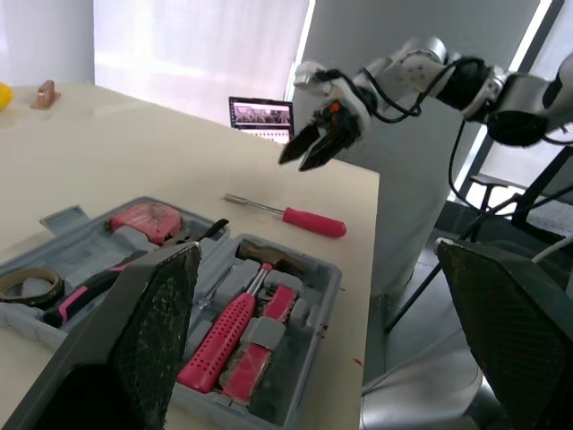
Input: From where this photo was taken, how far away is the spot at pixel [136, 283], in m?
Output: 0.069 meters
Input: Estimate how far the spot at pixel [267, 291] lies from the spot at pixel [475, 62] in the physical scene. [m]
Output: 0.369 meters
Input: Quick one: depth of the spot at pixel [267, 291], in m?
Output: 0.300 meters
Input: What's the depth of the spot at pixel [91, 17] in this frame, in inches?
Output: 34.9 inches
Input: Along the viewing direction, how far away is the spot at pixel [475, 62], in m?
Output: 0.420 meters
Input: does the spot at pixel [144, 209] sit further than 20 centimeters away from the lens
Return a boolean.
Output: True
